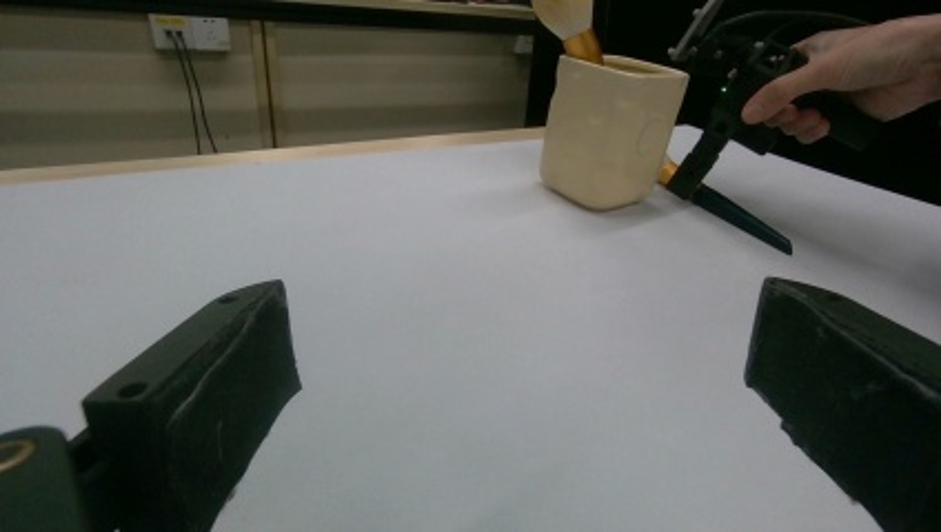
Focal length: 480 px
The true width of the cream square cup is 9.8 centimeters.
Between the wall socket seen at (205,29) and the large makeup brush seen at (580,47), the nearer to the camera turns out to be the large makeup brush.
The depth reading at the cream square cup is 34.7 centimeters.
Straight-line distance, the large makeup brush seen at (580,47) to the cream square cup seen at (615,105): 5.8 centimeters.
